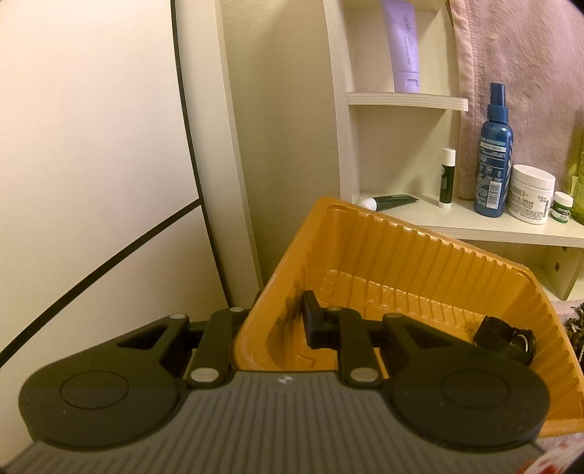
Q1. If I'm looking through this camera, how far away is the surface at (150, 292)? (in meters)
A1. 0.297 m

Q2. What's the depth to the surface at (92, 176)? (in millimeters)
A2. 213 mm

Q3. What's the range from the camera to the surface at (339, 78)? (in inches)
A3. 8.6 in

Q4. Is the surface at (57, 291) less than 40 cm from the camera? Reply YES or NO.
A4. YES

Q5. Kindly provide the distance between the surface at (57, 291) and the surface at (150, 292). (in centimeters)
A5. 12.8 cm

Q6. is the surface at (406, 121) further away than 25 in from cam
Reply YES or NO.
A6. NO

